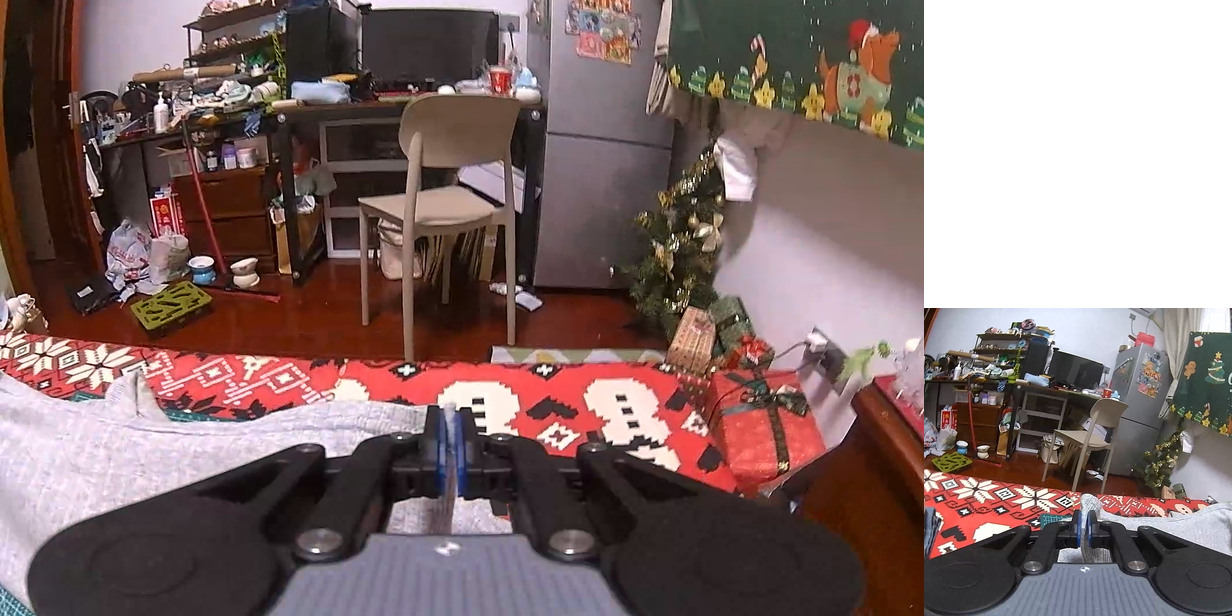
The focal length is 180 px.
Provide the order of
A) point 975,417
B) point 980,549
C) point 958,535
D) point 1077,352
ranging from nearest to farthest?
point 980,549 → point 958,535 → point 975,417 → point 1077,352

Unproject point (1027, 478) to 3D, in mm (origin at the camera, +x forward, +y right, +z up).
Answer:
(1384, -414, -133)

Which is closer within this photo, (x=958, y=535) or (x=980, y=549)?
(x=980, y=549)

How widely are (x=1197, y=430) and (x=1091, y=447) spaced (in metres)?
0.936

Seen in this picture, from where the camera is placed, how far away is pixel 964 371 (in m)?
1.331

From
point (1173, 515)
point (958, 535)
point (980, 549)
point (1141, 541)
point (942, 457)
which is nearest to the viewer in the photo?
point (980, 549)

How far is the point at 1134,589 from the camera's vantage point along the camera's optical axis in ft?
0.144

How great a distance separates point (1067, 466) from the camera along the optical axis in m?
1.724

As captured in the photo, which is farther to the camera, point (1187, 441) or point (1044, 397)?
point (1044, 397)

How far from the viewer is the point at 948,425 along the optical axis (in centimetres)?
146.1

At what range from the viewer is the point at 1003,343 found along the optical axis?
59.56 inches

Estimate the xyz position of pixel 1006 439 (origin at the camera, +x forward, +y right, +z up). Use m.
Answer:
(1.588, -0.689, 0.225)

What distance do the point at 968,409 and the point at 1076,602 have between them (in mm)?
1813

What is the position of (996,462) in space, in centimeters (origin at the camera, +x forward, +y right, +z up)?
(146.2, -73.3, 0.3)

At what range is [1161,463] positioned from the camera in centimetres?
150.3

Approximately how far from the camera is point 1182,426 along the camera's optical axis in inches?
54.98

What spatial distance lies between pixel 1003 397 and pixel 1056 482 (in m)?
0.958

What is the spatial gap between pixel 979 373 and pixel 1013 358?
0.404 metres

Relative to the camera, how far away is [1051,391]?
1475 millimetres

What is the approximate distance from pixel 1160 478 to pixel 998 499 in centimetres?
156.5

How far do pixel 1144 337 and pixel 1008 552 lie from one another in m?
2.001

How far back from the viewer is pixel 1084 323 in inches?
63.52

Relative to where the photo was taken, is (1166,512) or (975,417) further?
(975,417)
